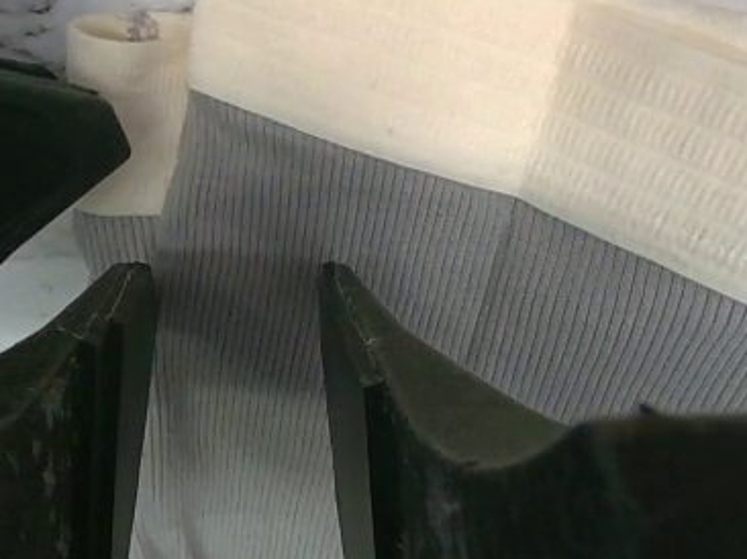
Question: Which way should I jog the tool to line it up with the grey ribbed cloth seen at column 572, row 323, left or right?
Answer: Right.

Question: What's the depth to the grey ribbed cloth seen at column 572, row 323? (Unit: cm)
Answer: 14.2 cm.

